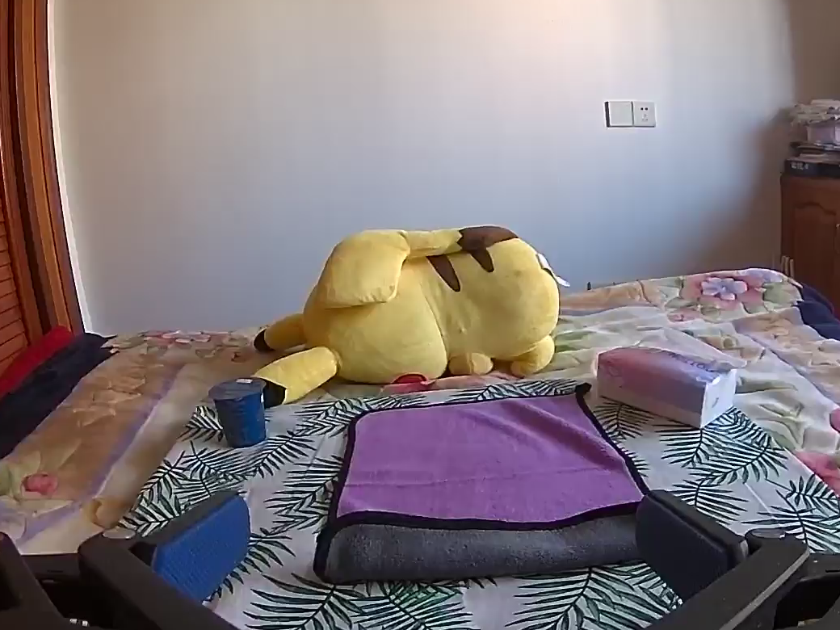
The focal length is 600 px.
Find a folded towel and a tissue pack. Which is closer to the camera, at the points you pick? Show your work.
Folded towel: at (482, 468), depth: about 59.0 cm
Tissue pack: at (668, 384), depth: about 65.9 cm
Comparison: 59.0 < 65.9
Closer: folded towel
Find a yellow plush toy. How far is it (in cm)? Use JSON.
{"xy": [434, 307], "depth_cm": 88.4}
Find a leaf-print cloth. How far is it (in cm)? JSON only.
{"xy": [296, 468], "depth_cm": 61.9}
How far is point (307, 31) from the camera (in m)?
1.66
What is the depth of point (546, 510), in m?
0.51
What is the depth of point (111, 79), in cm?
163.6
